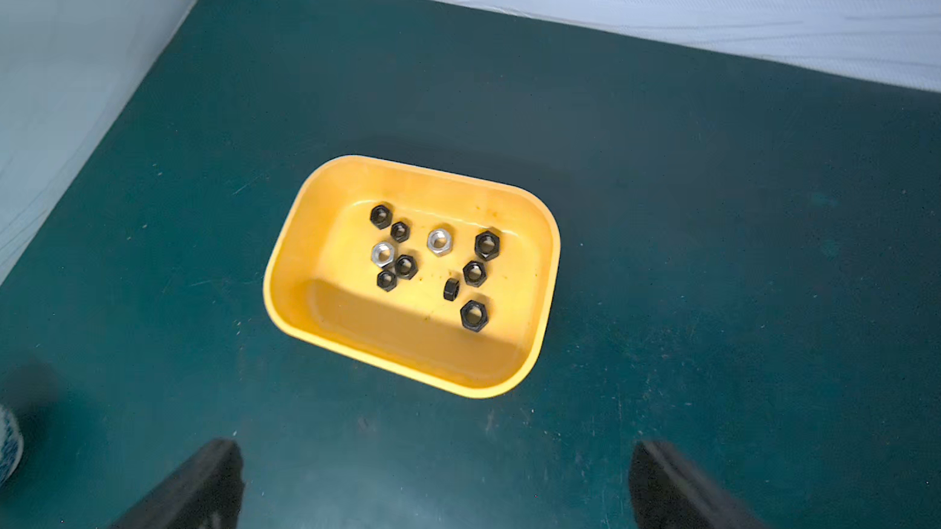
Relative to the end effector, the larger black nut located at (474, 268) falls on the right.
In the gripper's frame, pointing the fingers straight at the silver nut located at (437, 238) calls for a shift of 7 mm to the right and 102 mm down.
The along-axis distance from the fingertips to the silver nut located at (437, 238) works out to 309 mm.
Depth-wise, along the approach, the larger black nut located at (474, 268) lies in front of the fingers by 281 mm.
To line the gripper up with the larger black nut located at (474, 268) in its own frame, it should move 42 mm to the right and 118 mm down.
